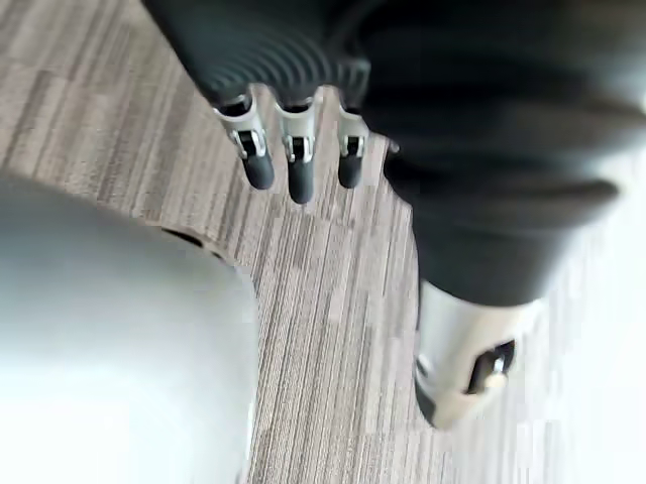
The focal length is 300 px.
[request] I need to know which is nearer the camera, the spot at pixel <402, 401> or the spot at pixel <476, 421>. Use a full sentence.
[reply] Looking at the spot at pixel <402, 401> and the spot at pixel <476, 421>, what sits nearer the lens is the spot at pixel <402, 401>.
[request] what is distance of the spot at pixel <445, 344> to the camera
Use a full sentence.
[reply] The camera is separated from the spot at pixel <445, 344> by 7.8 cm.
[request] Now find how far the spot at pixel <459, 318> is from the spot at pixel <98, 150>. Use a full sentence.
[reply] The estimated distance from the spot at pixel <459, 318> to the spot at pixel <98, 150> is 60.7 cm.
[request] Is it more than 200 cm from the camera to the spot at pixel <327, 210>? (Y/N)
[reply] N
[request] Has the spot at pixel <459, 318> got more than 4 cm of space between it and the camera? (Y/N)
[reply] Y
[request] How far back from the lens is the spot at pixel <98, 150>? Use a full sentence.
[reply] The z-distance from the camera to the spot at pixel <98, 150> is 49.0 cm.
